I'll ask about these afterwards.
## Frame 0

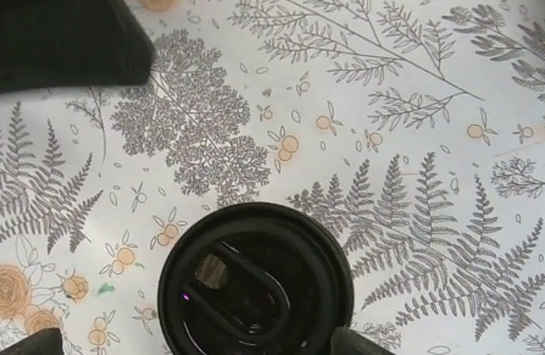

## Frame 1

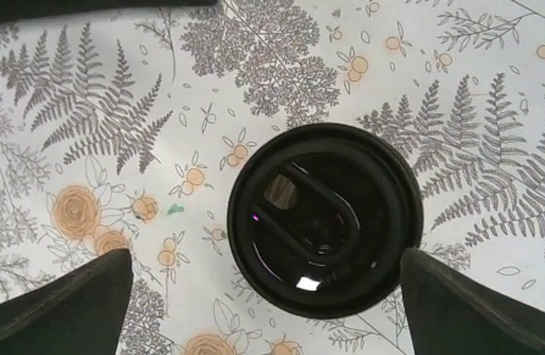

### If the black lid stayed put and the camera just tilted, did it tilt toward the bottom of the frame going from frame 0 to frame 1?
yes

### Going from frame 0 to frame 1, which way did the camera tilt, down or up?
down

